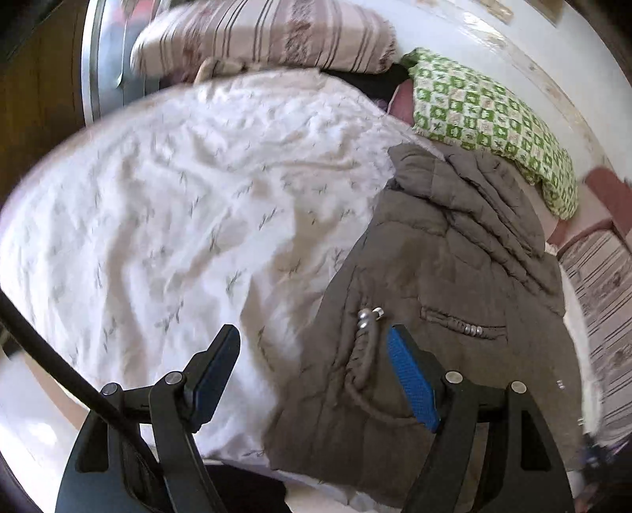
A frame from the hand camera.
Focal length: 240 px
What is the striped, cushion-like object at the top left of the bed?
A striped pillow

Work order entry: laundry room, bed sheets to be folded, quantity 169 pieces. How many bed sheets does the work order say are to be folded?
The work order says 169 bed sheets are to be folded.

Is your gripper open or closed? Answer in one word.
Open

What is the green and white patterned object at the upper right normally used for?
It is a pillow, normally used for resting your head on.

Camera-to-white leaf-print bedsheet @ (189, 220) range, in m?
Around 0.196 m

Depth reading at the quilted grey-brown padded jacket @ (442, 284), in m?
Around 0.218 m

Give me the depth of the point at (283, 309). I need it in m.
Around 0.163 m

Estimate the true distance between the quilted grey-brown padded jacket @ (442, 284) and the white leaf-print bedsheet @ (189, 220). I need it in m.
Around 0.247 m

